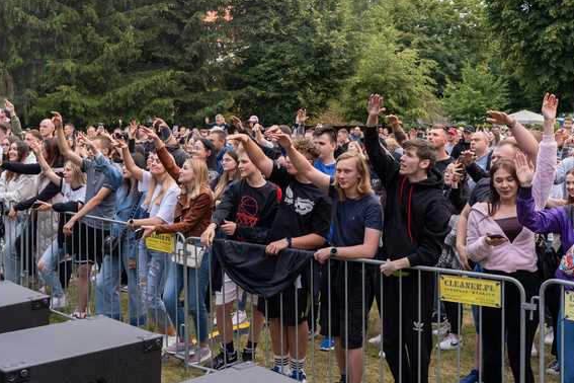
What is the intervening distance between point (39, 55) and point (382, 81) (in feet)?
54.7

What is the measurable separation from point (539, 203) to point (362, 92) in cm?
3026

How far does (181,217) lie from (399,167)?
7.33ft

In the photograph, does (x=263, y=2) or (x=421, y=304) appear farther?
(x=263, y=2)

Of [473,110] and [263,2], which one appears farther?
[473,110]

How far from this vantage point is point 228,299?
5885 mm

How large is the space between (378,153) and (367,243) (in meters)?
0.70

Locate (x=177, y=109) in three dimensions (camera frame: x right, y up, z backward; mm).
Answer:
(-5417, 4044, -32150)

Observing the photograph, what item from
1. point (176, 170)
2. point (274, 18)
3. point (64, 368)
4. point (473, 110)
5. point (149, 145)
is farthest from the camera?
point (473, 110)

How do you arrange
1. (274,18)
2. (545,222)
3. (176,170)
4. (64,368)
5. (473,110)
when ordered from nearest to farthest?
(64,368)
(545,222)
(176,170)
(274,18)
(473,110)

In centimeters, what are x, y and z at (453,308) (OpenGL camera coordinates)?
(153, -108, -607)

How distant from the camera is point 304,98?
33.6 meters

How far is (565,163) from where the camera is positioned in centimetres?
785

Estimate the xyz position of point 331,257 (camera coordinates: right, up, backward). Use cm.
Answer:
(34, -50, -499)

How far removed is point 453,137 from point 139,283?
9090 millimetres

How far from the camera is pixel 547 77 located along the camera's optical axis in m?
32.9

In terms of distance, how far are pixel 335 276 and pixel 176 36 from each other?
28299mm

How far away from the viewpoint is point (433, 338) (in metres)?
7.17

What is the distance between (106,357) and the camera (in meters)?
3.36

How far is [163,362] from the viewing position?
638 centimetres

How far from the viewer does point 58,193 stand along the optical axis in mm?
7551

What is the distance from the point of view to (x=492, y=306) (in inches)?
168

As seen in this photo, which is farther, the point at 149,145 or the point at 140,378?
the point at 149,145
